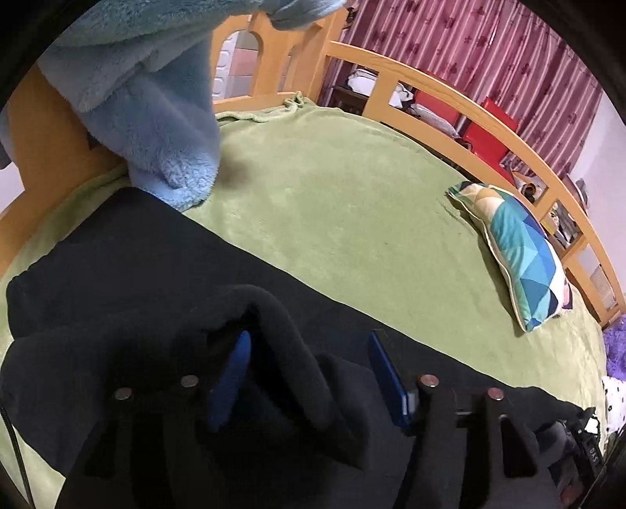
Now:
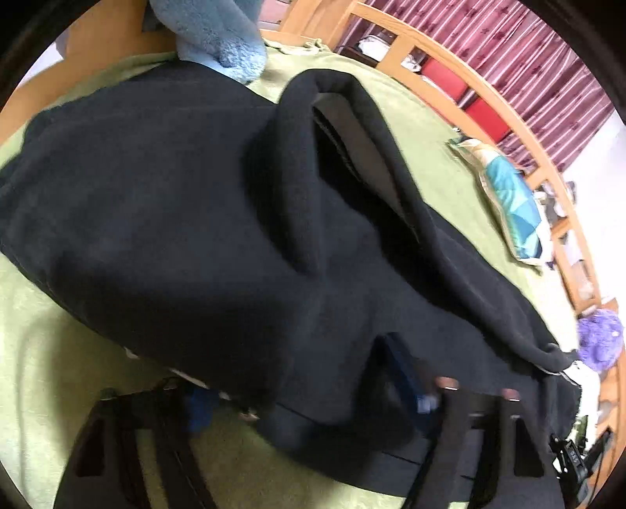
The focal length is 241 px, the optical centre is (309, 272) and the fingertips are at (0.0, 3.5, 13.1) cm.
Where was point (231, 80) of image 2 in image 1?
[177, 215]
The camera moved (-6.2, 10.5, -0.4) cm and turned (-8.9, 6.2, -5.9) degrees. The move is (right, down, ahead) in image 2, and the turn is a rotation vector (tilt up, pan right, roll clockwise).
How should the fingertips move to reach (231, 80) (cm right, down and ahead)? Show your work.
In image 1: (177, 215)
Lens distortion: large, but it has little effect on this depth
Corrected for the turn = (177, 215) rotated by (8.9, -6.2, 5.9) degrees = (141, 151)
Parallax in x = 141 - 231 = -90 px
Pixels from centre = 141 - 309 = -168 px
Depth = (focal length * move right - pixels from centre * move ahead) / parallax = (241 * (-6.2) - (-168) * (-0.4)) / (-90) = (-1494.2 - 67.2) / (-90) = -1561.4 / (-90) = 17.3 cm
Right of the camera ~ -7.8 cm
Down from the camera ~ -19.0 cm
From the fingertips = (right, down, depth) - fingertips = (-7.8, -19.0, 17.3) - (0.0, 3.5, 13.1) = (-7.8, -22.5, 4.2) cm
Would the fingertips close on that exact spot? no
